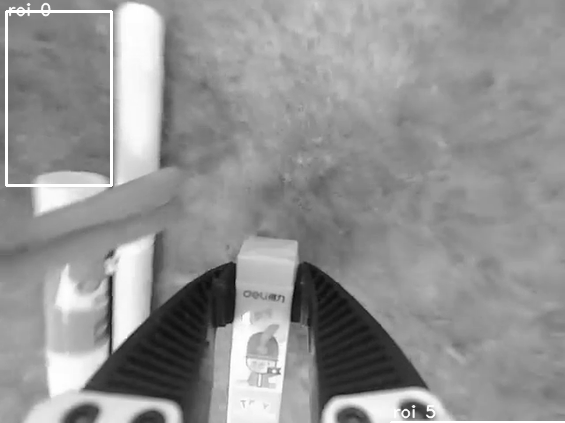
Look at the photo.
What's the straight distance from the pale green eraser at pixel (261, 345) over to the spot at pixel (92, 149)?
8.4 centimetres
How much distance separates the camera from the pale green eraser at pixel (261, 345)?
12.5 centimetres
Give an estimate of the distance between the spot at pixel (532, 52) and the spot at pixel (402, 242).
6.6 centimetres
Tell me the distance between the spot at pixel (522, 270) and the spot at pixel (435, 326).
3.4 centimetres
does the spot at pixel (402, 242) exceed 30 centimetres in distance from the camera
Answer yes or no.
No
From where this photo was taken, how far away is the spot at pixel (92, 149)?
13.2 centimetres
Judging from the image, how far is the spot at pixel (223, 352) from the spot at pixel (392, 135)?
9.9 centimetres
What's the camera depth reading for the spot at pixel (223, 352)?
15.0 centimetres
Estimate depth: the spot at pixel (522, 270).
13.1 centimetres
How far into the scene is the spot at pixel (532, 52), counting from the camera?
11.3 centimetres
